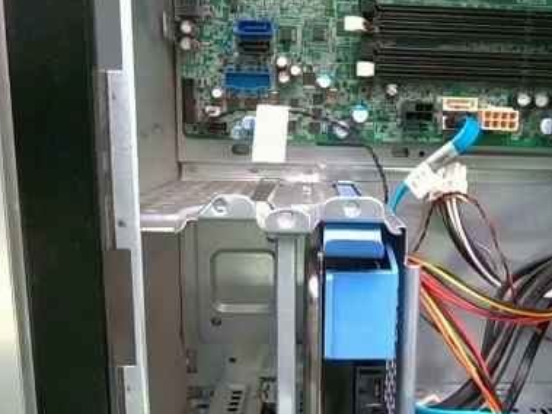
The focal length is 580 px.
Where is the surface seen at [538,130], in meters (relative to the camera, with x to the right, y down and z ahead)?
(0.137, -0.040, 0.289)

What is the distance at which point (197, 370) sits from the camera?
0.332 metres

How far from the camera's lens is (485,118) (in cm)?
28.0

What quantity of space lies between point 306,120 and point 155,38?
0.267ft

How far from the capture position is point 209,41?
29.4 cm

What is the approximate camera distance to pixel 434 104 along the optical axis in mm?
289

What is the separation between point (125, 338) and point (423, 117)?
0.608 feet

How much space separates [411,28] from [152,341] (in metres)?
0.192

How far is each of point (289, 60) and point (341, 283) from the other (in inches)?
6.18

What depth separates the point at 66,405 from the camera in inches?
6.10

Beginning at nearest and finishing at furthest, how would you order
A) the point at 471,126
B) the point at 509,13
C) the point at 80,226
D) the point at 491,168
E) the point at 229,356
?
the point at 80,226 < the point at 471,126 < the point at 509,13 < the point at 491,168 < the point at 229,356

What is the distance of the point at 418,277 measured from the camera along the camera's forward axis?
17.2 centimetres

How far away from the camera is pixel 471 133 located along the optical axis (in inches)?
9.69

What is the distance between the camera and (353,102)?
11.51 inches

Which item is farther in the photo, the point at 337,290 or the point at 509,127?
the point at 509,127

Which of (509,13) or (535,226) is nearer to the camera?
(509,13)

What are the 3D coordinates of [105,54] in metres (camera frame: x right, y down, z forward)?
(-0.041, -0.037, 0.147)
